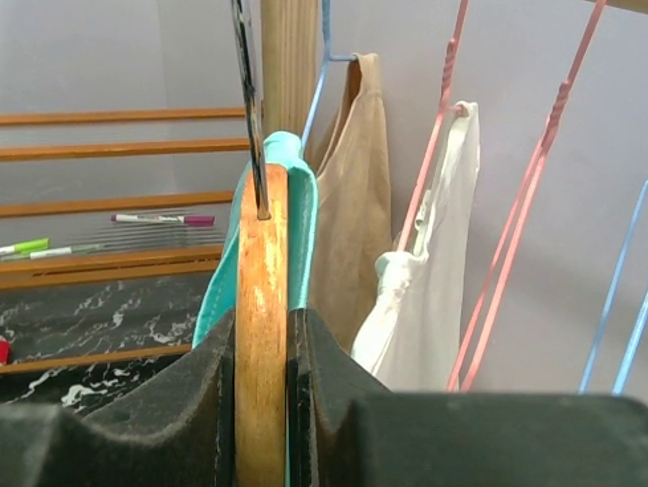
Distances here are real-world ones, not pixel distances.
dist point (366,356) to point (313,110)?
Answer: Estimated: 0.245 m.
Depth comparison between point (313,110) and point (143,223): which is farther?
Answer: Probably point (143,223).
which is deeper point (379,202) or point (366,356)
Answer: Point (379,202) is further away.
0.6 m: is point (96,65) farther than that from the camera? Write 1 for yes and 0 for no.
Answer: 1
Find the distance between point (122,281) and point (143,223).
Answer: I'd say 0.175 m.
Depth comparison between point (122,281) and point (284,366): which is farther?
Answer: It would be point (122,281).
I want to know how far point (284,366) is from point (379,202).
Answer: Looks like 0.536 m.
